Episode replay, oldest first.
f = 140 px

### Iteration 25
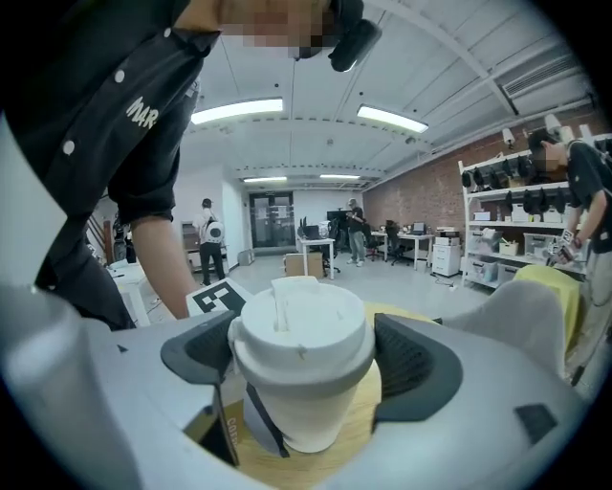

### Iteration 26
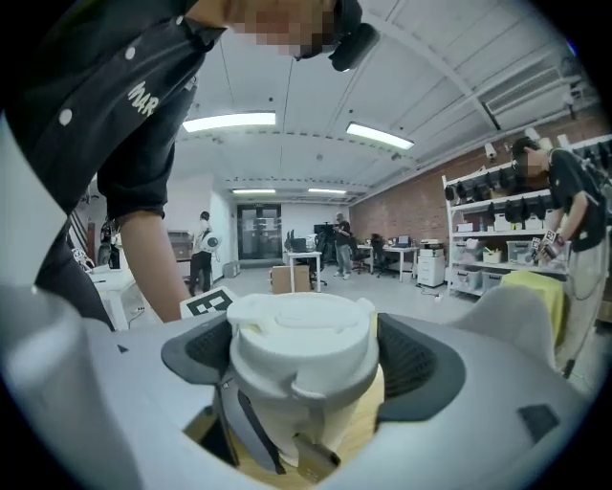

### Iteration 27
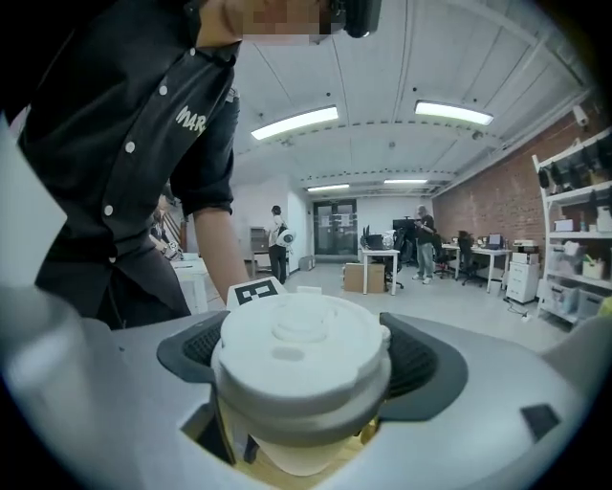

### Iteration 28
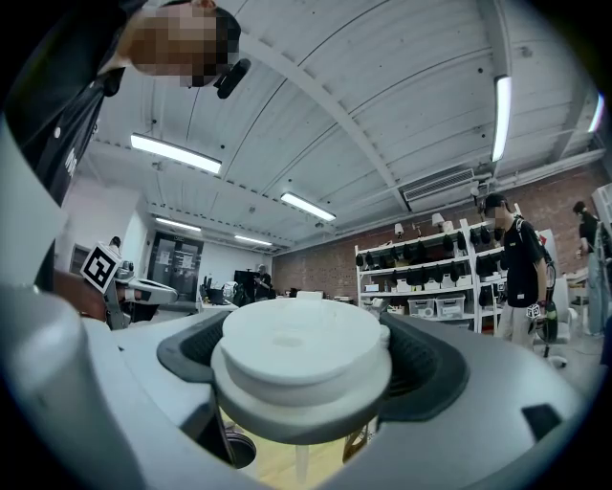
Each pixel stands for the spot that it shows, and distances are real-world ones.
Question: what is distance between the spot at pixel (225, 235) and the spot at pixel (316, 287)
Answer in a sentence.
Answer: Going straight from the spot at pixel (225, 235) to the spot at pixel (316, 287) covers 3.51 m.

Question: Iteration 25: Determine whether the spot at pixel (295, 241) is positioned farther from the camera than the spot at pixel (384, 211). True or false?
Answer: true

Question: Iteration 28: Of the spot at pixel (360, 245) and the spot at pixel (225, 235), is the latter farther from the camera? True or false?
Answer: true

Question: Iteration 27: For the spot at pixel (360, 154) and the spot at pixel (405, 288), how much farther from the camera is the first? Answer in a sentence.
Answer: The distance from the camera to the spot at pixel (360, 154) minus the distance to the spot at pixel (405, 288) comes out to 0.48 m.

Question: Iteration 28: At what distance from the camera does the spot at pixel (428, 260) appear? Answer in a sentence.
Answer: Along the camera's viewing axis, the spot at pixel (428, 260) is 1.91 m out.

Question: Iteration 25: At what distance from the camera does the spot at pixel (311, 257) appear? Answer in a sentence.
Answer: From the lens, the spot at pixel (311, 257) is about 2.82 m away.

